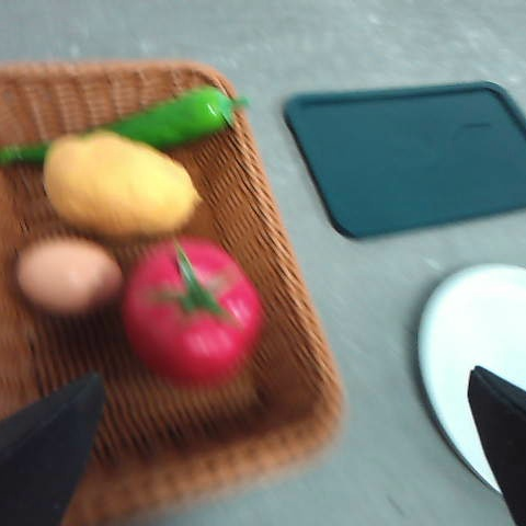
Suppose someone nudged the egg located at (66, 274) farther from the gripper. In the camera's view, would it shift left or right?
left
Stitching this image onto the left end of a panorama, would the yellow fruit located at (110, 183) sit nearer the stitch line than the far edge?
no
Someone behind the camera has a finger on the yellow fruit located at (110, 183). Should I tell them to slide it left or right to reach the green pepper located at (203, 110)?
right
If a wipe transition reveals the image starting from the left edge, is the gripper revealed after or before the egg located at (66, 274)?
after
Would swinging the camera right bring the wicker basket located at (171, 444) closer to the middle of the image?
no
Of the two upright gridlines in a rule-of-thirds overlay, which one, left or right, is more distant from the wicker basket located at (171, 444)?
right
